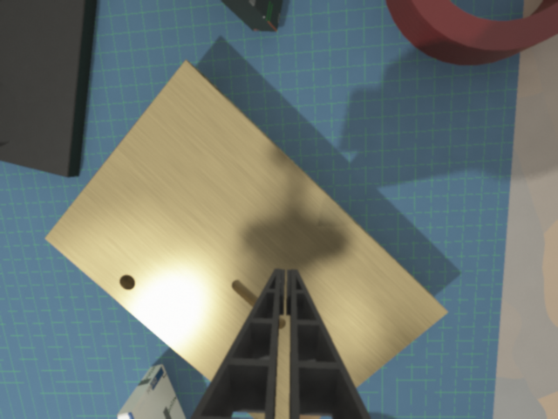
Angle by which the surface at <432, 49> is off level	90°
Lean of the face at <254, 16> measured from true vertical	0°
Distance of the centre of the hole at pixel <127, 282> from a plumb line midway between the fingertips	0.095 m
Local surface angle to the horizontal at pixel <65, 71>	0°
